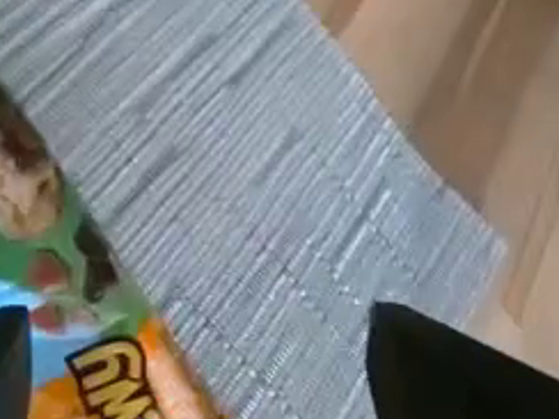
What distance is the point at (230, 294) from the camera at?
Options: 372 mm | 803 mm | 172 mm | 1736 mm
172 mm
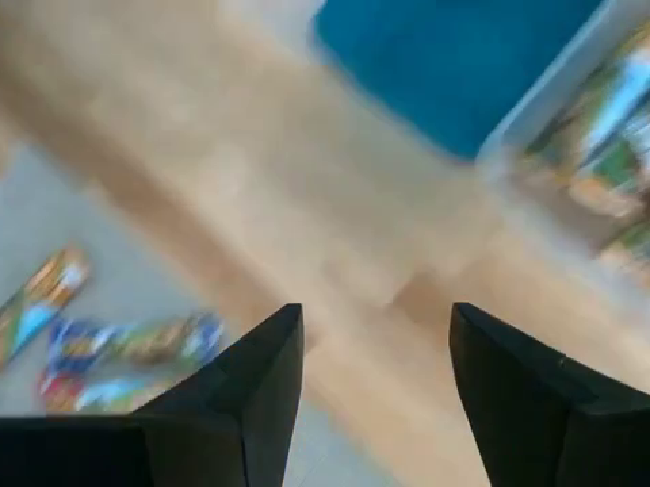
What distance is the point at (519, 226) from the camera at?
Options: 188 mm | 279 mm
279 mm
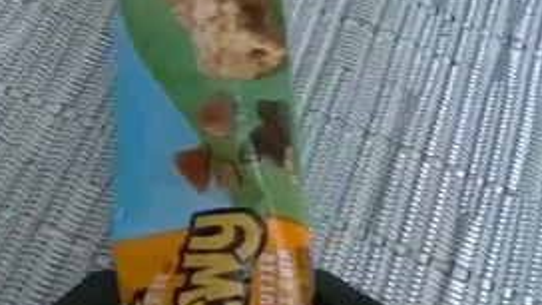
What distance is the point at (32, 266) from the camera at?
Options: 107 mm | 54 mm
107 mm
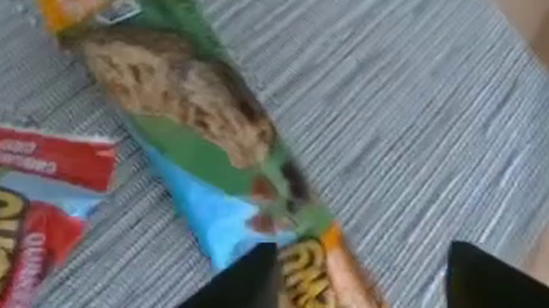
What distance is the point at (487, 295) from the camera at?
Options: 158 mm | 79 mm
79 mm
